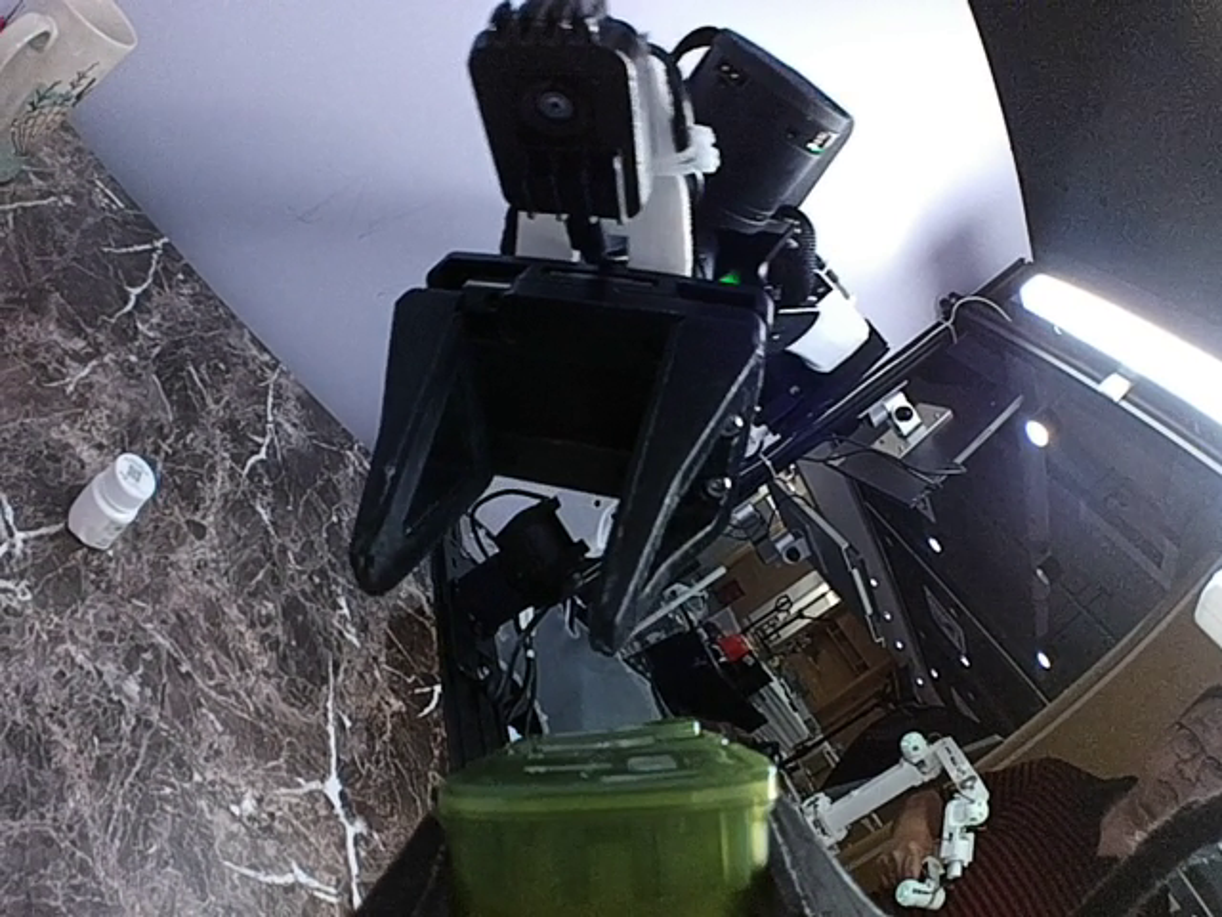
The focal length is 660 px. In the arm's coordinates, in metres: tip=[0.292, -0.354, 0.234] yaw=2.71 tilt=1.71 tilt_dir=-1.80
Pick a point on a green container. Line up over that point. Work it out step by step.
Green container: pixel (638, 822)
Spot straight below the gripper: (610, 808)
Offset right in the picture ~ -0.013 m (measured parallel to the ground, though from here the point appears right of the landing spot)
Offset up in the picture ~ -0.024 m
Picture right, in the arm's axes = (cos(yaw), sin(yaw)) = (cos(2.71), sin(2.71)) = (-0.908, 0.418)
Picture up, in the arm's axes = (-sin(yaw), cos(yaw)) = (-0.418, -0.908)
Move = offset right * picture right + offset up * picture up = -0.013 * (-0.908, 0.418) + (-0.024) * (-0.418, -0.908) = (0.022, 0.016) m
Target = tip + move = (0.292, -0.354) + (0.022, 0.016) = (0.314, -0.338) m
Length of the move = sqrt(0.022**2 + 0.016**2) = 0.027 m
Lined up already (within 0.02 m)? 0.027 >= 0.02, so no
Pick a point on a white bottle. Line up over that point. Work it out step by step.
White bottle: pixel (107, 505)
Spot straight below the gripper: (610, 808)
Offset right in the picture ~ -0.148 m
Offset up in the picture ~ 0.164 m
Picture right, in the arm's axes = (cos(yaw), sin(yaw)) = (cos(2.71), sin(2.71)) = (-0.908, 0.418)
Picture up, in the arm's axes = (-sin(yaw), cos(yaw)) = (-0.418, -0.908)
Move = offset right * picture right + offset up * picture up = -0.148 * (-0.908, 0.418) + 0.164 * (-0.418, -0.908) = (0.066, -0.211) m
Target = tip + move = (0.292, -0.354) + (0.066, -0.211) = (0.358, -0.565) m
Length of the move = sqrt(0.066**2 + (-0.211)**2) = 0.221 m
Lined up already (within 0.02 m)? 0.221 >= 0.02, so no
